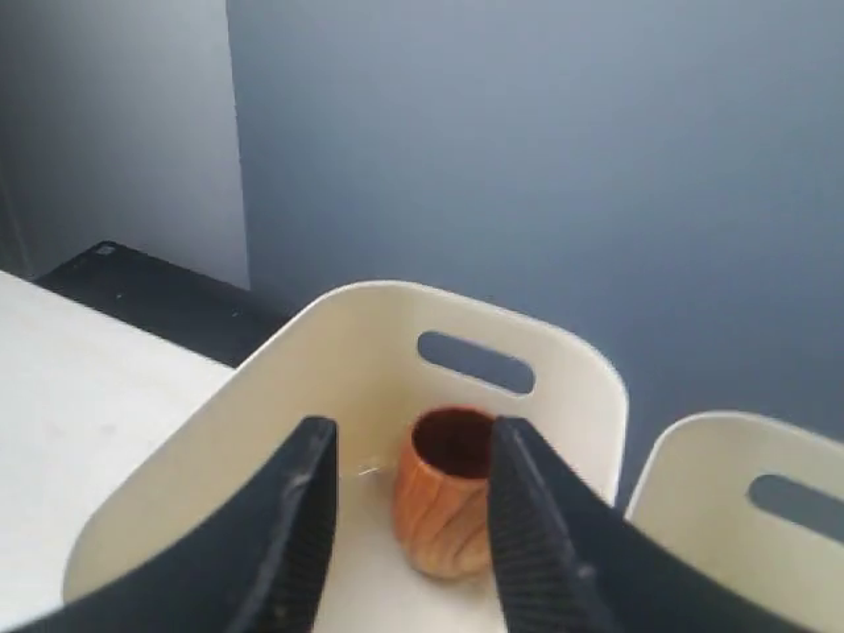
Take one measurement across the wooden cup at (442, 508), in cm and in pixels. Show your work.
Physical size ≈ 9.5 cm
Endpoints: (440, 578), (445, 408)
Size in the image = √((445 - 440)² + (578 - 408)²) = 170 px
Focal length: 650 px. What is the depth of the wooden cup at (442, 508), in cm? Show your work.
Distance = focal length × physical size / size in the image = 650 × 9.5 / 170 = 36.3 cm
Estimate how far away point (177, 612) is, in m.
0.061
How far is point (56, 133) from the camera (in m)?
1.079
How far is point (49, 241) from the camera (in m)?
1.238
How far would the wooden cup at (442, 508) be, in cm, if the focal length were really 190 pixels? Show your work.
Distance = focal length × physical size / size in the image = 190 × 9.5 / 170 = 10.6 cm
